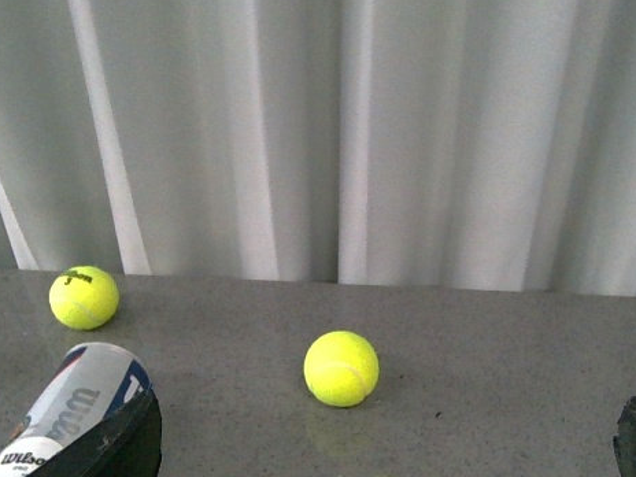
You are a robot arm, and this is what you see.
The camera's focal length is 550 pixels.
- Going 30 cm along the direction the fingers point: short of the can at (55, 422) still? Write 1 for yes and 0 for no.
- 0
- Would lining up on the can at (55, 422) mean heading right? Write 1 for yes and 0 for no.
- 0
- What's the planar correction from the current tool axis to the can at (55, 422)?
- 17.9 cm left, then 16.8 cm down
